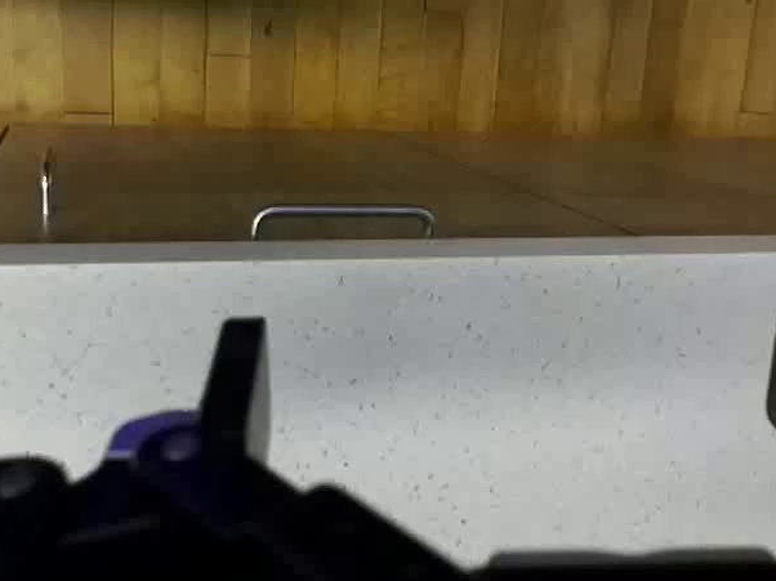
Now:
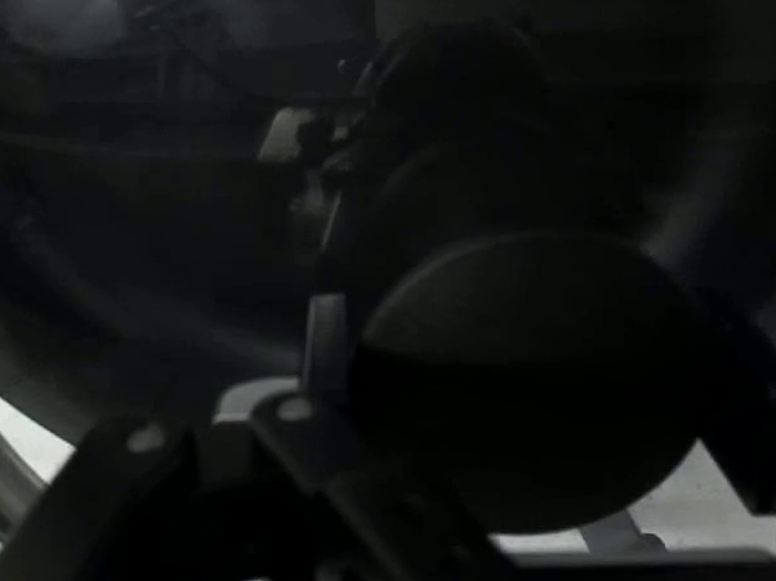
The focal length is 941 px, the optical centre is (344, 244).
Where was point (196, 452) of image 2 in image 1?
on the gripper
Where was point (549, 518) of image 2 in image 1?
out of view
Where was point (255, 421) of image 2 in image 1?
on the gripper
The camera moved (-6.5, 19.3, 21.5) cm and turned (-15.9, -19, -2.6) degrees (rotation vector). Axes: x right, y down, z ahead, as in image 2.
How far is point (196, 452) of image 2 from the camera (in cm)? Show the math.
Same point in image 1: it moves with the camera, so can't triangulate
Depth by eye ≈ 11.7 cm
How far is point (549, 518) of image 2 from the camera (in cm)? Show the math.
Same point in image 1: out of view, so can't triangulate
Depth by eye ≈ 15.2 cm
